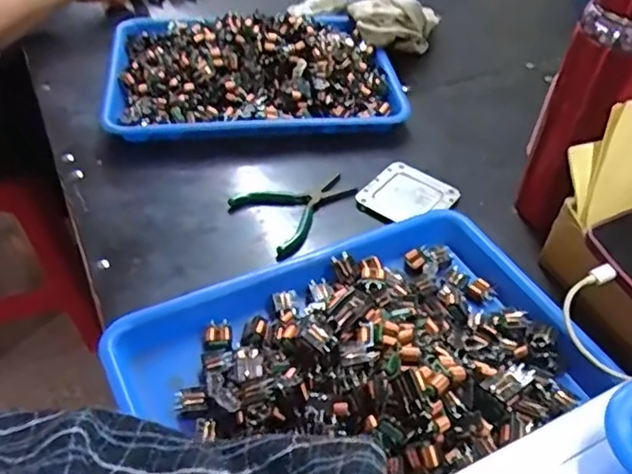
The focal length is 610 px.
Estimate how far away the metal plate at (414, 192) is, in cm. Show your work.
Edges: (355, 199), (460, 193)
Real size across the line of sight ~ 10.5 cm
Size in pixels = sqrt((460 - 355)**2 + (199 - 193)**2) = 105 px
Distance = focal length * real size / size in pixels = 610 * 10.5 / 105 = 61.0 cm
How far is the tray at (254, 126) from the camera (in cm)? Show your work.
Edges: (101, 97), (407, 97)
Real size across the line of sight ~ 35.8 cm
Size in pixels = 407 - 101 = 306 px
Distance = focal length * real size / size in pixels = 610 * 35.8 / 306 = 71.4 cm
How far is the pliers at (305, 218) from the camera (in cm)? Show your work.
Edges: (279, 261), (354, 187)
Real size across the line of sight ~ 10.0 cm
Size in pixels = sqrt((354 - 279)**2 + (261 - 187)**2) = 105 px
Distance = focal length * real size / size in pixels = 610 * 10.0 / 105 = 58.1 cm
